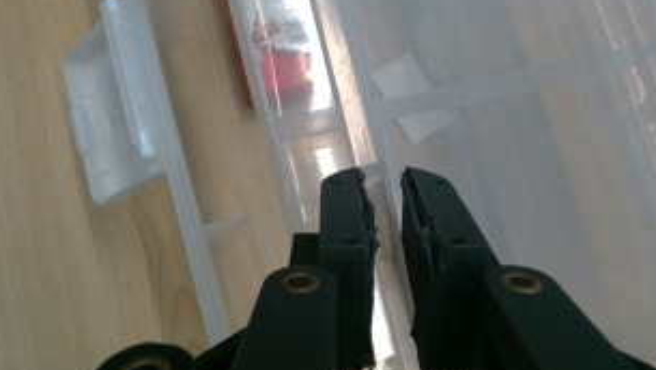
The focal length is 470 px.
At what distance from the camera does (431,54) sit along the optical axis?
0.201m

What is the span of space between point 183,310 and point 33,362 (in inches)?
2.85

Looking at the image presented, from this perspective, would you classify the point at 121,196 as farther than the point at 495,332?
Yes

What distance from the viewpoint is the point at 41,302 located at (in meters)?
0.236

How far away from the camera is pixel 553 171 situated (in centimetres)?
20.3

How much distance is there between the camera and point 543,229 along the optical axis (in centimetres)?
19.9

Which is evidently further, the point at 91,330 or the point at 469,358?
the point at 91,330

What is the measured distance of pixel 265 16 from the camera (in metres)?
0.272

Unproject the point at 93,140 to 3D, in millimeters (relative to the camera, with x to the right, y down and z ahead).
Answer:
(-99, -19, 200)

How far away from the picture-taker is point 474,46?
0.206 metres

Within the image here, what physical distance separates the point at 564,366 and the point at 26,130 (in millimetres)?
273

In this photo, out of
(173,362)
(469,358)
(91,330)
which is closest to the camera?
(173,362)

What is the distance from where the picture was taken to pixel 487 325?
0.235 ft

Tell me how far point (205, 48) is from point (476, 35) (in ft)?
0.513

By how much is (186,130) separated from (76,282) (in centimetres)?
9.7

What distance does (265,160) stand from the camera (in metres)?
0.272

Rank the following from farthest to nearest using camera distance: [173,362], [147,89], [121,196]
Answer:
[121,196] > [147,89] > [173,362]

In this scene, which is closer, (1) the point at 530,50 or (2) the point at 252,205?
(1) the point at 530,50

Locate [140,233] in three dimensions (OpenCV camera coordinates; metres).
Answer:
(-0.099, 0.026, 0.251)

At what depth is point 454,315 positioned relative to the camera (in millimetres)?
81

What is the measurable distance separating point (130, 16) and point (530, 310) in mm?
168

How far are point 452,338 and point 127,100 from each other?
0.139 m

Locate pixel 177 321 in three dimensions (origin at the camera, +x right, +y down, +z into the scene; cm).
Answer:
(-7.8, 7.1, 24.7)
